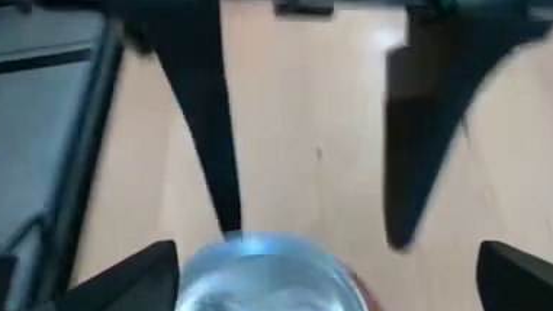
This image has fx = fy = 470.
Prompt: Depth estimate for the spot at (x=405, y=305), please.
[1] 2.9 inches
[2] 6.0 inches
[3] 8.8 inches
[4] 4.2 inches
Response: 3

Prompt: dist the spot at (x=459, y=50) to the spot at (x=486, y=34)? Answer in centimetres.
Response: 0.8 centimetres

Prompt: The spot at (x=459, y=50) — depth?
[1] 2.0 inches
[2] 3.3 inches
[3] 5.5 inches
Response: 3

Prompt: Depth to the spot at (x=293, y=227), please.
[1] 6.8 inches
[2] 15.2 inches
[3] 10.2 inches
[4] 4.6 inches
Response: 3

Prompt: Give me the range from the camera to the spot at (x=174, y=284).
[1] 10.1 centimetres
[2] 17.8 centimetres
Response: 1

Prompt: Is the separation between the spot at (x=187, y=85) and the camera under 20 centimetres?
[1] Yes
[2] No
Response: 1

